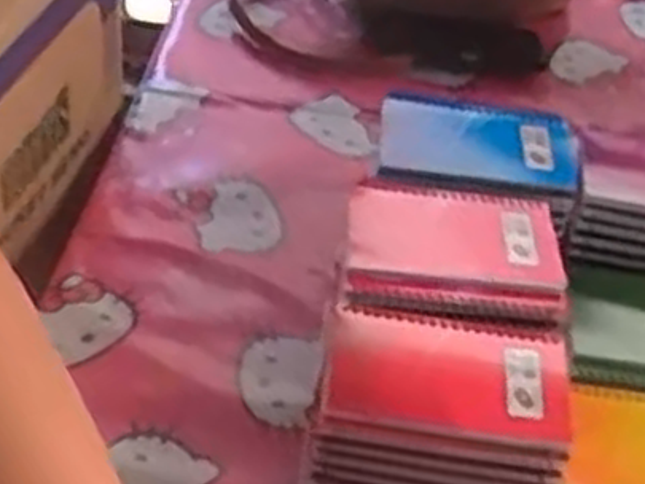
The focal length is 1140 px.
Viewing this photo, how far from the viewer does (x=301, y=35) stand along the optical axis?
3.333 feet

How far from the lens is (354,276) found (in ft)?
2.213

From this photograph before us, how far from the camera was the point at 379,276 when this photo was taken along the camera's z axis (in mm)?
675

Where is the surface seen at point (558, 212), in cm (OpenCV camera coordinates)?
(15.6, -1.9, 75.1)

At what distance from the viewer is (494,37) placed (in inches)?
40.44

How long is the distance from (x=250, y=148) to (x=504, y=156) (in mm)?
216

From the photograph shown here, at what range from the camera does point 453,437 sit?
1.983ft

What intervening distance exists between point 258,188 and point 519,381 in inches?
11.76

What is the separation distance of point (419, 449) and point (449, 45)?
1.653 ft

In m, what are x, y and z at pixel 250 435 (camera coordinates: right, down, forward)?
(-0.043, 0.117, 0.688)

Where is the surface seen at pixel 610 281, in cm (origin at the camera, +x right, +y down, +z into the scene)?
(19.7, 2.7, 77.7)

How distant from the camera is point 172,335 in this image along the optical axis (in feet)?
2.425

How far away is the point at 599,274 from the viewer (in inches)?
30.54

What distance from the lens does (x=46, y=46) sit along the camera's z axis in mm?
794

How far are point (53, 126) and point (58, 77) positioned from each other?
35 millimetres

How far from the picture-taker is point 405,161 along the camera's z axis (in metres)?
0.757

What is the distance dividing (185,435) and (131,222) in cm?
19.6
